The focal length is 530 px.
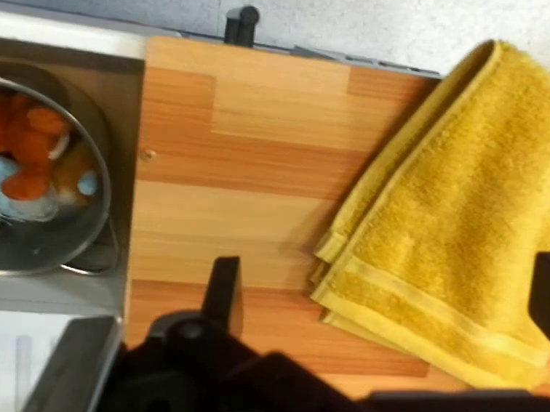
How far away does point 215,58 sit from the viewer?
271 millimetres

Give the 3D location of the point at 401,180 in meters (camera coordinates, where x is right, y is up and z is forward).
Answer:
(0.070, 0.014, 0.294)

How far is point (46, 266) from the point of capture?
1.121ft

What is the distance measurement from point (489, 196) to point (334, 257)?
9.5 cm

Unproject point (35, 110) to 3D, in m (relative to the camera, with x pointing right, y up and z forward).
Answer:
(-0.136, 0.054, 0.312)

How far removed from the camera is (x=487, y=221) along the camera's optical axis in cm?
30.1

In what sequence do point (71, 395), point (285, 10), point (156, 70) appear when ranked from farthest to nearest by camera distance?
point (285, 10) > point (156, 70) > point (71, 395)

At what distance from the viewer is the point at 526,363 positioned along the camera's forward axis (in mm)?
325

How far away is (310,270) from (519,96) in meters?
0.151

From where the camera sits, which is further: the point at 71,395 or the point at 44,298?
the point at 44,298

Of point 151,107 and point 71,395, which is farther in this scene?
point 151,107

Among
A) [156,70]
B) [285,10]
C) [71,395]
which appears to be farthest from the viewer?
[285,10]

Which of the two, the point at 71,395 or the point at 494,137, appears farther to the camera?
the point at 494,137

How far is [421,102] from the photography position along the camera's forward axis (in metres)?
0.290

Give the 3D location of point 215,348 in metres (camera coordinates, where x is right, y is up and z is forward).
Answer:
(-0.012, -0.028, 0.106)

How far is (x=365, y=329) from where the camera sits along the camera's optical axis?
0.326 meters

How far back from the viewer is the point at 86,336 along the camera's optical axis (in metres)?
0.110

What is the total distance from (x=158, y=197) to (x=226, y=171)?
40 mm

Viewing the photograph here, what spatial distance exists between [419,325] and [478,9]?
0.687 metres

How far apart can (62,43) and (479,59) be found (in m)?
0.215

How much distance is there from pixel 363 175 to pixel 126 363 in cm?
21.3

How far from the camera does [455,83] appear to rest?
28.2 cm

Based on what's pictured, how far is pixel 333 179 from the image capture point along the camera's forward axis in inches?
11.78
